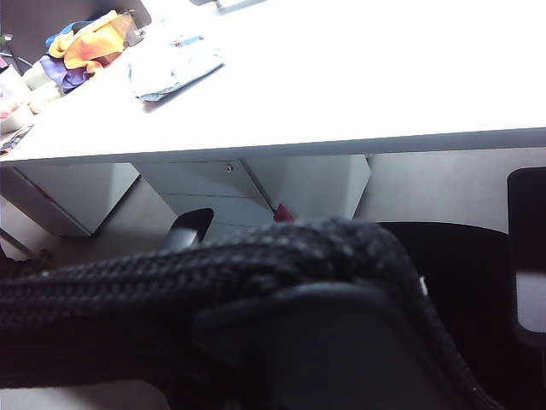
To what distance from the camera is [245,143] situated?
1.955ft

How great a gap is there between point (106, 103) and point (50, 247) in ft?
6.084

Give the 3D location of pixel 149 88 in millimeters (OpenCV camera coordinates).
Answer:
(-293, -264, 891)

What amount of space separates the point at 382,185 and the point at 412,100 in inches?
41.81

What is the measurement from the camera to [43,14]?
1.601 metres

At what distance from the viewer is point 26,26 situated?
1673 millimetres

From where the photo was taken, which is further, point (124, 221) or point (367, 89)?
point (124, 221)

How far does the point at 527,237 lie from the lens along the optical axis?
43.3 cm

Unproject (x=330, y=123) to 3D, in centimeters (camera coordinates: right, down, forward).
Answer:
(7.2, -10.9, 52.9)

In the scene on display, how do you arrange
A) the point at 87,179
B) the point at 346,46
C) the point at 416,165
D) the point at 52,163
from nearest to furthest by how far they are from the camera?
the point at 346,46 < the point at 52,163 < the point at 416,165 < the point at 87,179

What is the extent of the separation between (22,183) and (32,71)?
0.736 metres

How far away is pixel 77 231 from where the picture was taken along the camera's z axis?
2.408 metres

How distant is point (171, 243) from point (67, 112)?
767mm

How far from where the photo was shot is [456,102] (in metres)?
0.441

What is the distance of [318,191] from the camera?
1249 millimetres

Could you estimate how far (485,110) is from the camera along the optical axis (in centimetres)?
41.2

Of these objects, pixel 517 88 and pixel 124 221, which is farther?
pixel 124 221
